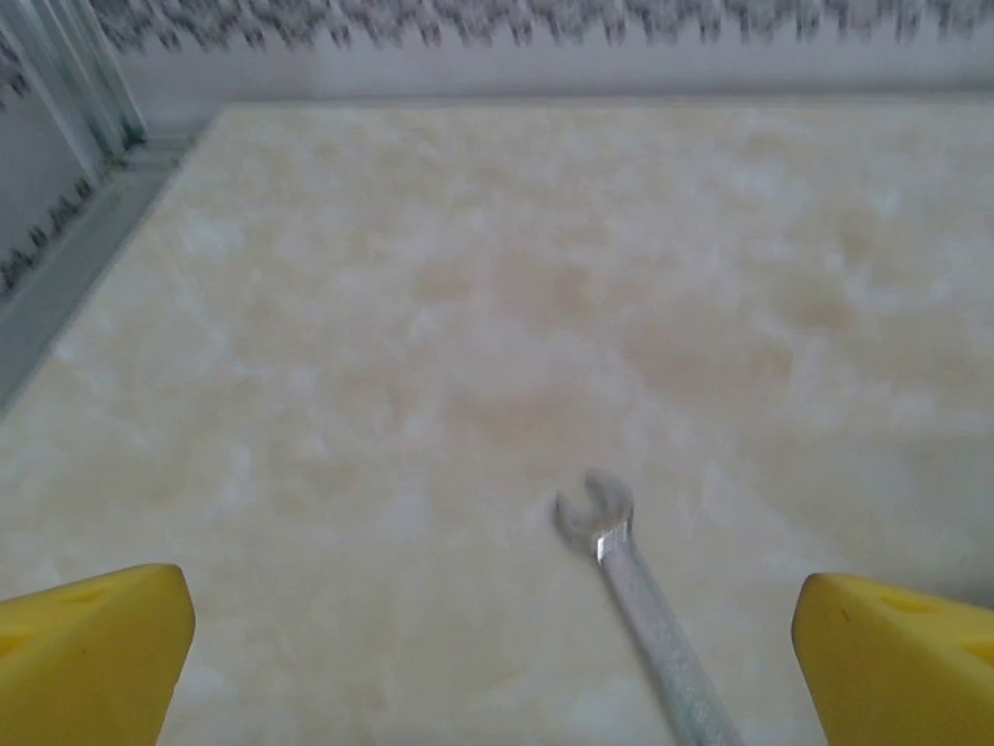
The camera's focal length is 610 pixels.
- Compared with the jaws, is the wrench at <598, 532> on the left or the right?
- right
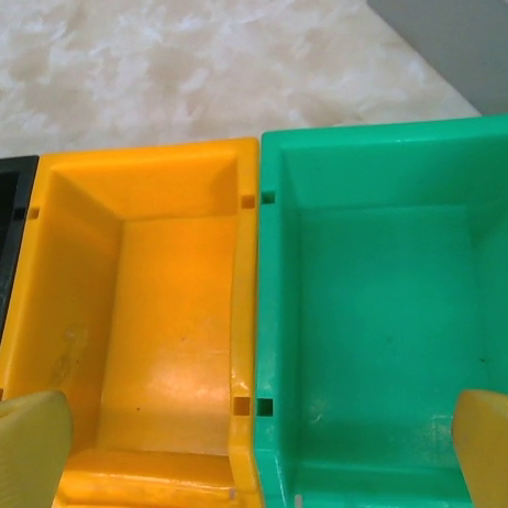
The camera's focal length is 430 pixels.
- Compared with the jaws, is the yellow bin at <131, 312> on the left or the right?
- left
